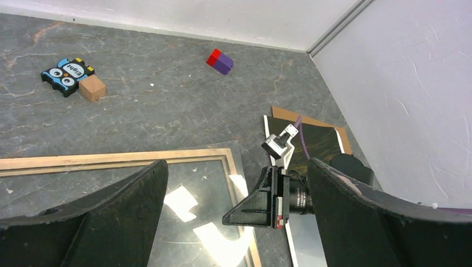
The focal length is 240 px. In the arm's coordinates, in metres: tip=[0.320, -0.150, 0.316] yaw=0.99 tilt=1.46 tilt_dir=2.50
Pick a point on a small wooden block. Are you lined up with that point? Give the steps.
Small wooden block: pixel (92, 87)
Spot straight below the gripper: (145, 238)
Error right in the image ≈ -0.139 m
Error up in the image ≈ 0.225 m
Image right, in the arm's axes = (cos(yaw), sin(yaw)) = (cos(0.99), sin(0.99)) = (0.549, 0.836)
Image up, in the arm's axes = (-sin(yaw), cos(yaw)) = (-0.836, 0.549)
Move = error right × image right + error up × image up = -0.139 × (0.549, 0.836) + 0.225 × (-0.836, 0.549) = (-0.264, 0.007) m
Target = tip + move = (0.320, -0.150) + (-0.264, 0.007) = (0.056, -0.143) m
Length of the move = √((-0.264)² + 0.007²) = 0.264 m
Lined up (within 0.02 m)? 0.264 ≥ 0.02, so no
